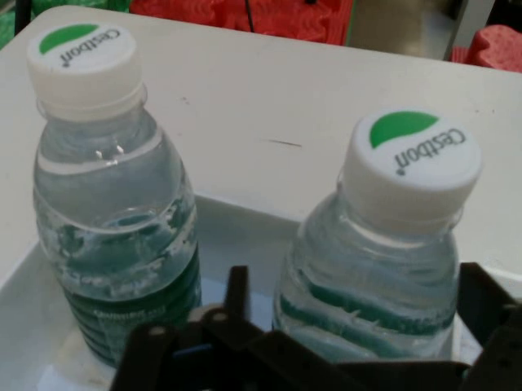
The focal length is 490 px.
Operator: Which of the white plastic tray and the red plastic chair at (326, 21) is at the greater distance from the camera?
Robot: red plastic chair
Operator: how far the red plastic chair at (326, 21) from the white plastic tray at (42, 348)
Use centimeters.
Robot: 54.9
